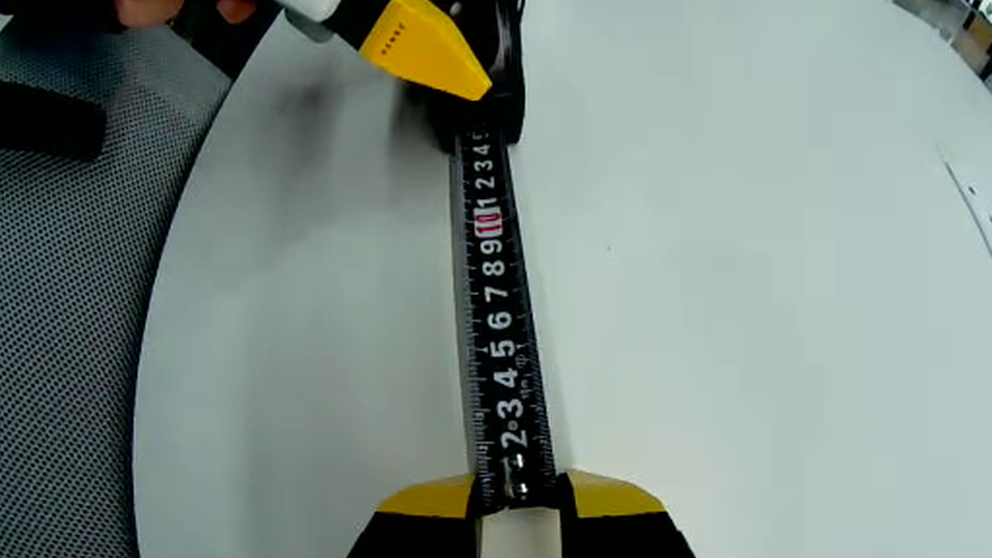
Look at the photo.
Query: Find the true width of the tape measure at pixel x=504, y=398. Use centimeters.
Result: Somewhere near 2.5 cm.
